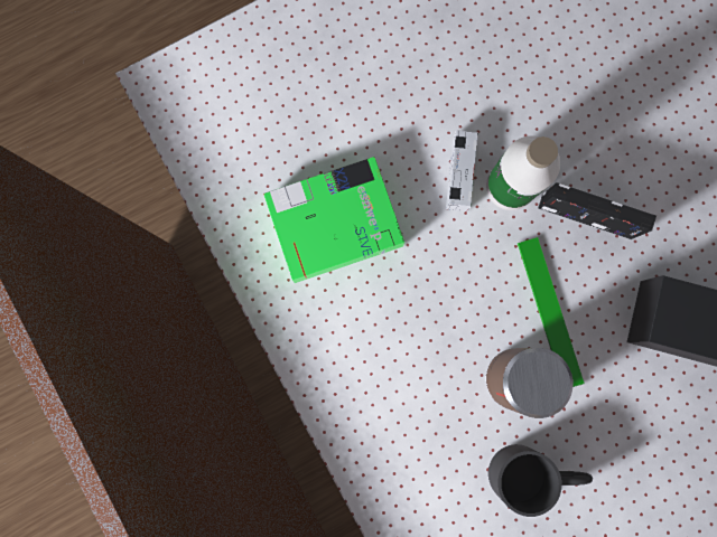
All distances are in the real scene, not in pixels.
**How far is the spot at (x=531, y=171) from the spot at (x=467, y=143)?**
Around 0.129m

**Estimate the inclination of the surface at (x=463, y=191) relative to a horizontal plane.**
Around 0°

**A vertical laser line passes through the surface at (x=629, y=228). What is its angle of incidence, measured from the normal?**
Around 89°

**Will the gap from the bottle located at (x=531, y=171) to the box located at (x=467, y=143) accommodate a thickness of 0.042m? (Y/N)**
N

